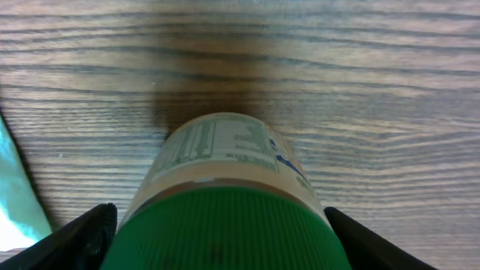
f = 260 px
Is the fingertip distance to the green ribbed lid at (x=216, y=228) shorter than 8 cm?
yes
